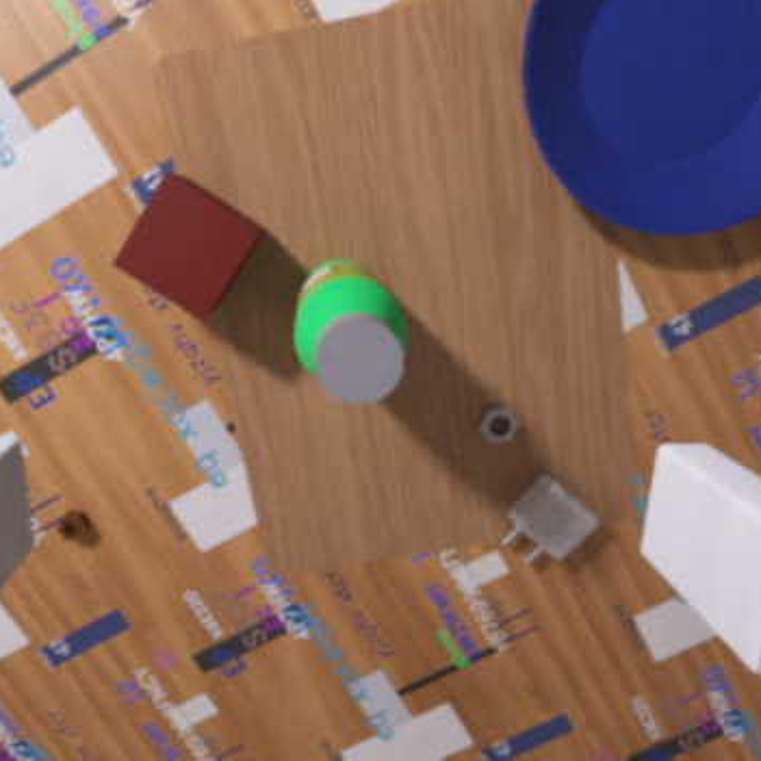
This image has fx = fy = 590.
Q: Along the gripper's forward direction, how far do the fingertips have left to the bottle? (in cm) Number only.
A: 10
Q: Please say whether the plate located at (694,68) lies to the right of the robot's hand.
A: Yes.
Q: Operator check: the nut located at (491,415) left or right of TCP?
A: right
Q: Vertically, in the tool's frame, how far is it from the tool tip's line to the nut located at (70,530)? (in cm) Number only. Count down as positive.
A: +14
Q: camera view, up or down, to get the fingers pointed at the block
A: up
